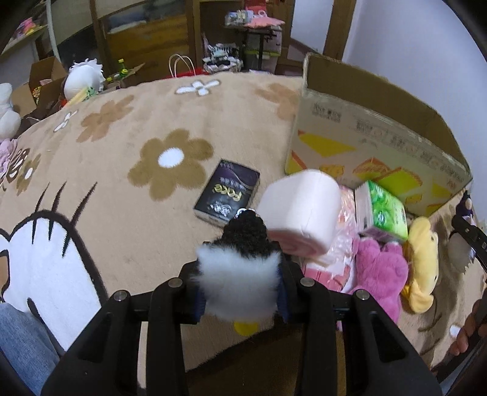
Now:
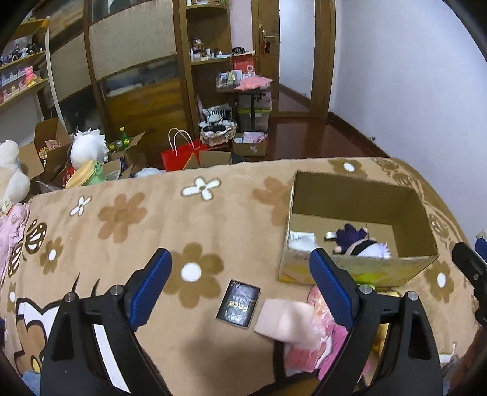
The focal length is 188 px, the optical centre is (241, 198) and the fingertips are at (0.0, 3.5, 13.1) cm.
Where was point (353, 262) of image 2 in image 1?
[391, 134]
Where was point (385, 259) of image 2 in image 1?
[426, 144]
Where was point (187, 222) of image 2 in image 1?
[176, 113]
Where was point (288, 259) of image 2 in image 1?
[303, 118]
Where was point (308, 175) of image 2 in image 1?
[324, 60]
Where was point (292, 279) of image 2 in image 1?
[303, 168]
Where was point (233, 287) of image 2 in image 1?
[222, 167]
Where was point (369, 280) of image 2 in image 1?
[399, 189]
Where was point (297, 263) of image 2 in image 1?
[316, 129]
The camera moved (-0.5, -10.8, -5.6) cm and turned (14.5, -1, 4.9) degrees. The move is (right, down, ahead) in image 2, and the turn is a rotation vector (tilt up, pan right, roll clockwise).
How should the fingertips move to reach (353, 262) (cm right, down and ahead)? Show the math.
Same point in image 1: (391, 134)
Lens distortion: too large to triangulate
Estimated depth ≈ 18.0 cm
Right of the camera ≈ 13.0 cm
Down from the camera ≈ 7.3 cm
Offset = (right, down, depth) − fingertips = (13.0, 7.3, 18.0) − (0.0, 3.5, 13.1) = (13.0, 3.8, 4.9) cm
Would the fingertips close on that exact spot? no
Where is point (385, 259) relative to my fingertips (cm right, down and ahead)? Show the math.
Same point in image 1: (426, 144)
Lens distortion: too large to triangulate
Estimated depth ≈ 16.3 cm
Right of the camera ≈ 16.8 cm
Down from the camera ≈ 7.1 cm
Offset = (right, down, depth) − fingertips = (16.8, 7.1, 16.3) − (0.0, 3.5, 13.1) = (16.8, 3.6, 3.2) cm
Would the fingertips close on that exact spot? no
